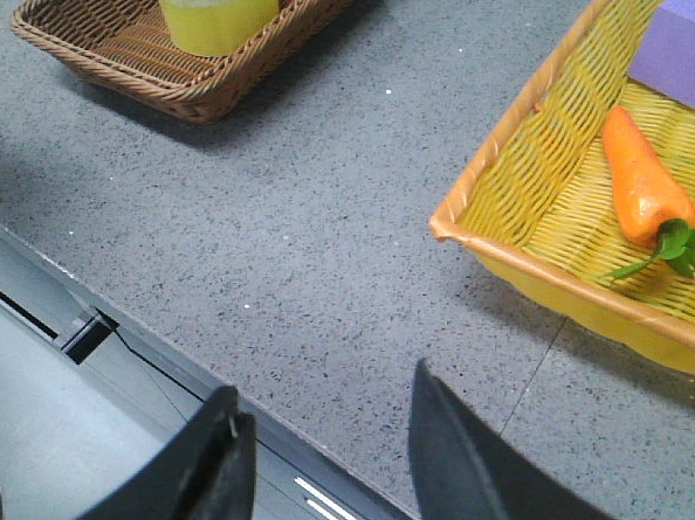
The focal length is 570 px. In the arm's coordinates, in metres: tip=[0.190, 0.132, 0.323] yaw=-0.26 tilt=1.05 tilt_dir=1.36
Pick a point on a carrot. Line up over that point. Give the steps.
Carrot: pixel (646, 174)
Going straight down, the gripper lands: below the image
Error right in the image ~ 0.184 m
Error up in the image ~ 0.216 m
Image right, in the arm's axes = (cos(yaw), sin(yaw)) = (cos(-0.26), sin(-0.26)) = (0.966, -0.257)
Image up, in the arm's axes = (-sin(yaw), cos(yaw)) = (0.257, 0.966)
Move = error right * image right + error up * image up = 0.184 * (0.966, -0.257) + 0.216 * (0.257, 0.966) = (0.233, 0.161) m
Target = tip + move = (0.190, 0.132) + (0.233, 0.161) = (0.423, 0.293) m
Distance to move = sqrt(0.233**2 + 0.161**2) = 0.283 m
Lined up to begin with (within 0.02 m)? 0.283 >= 0.02, so no
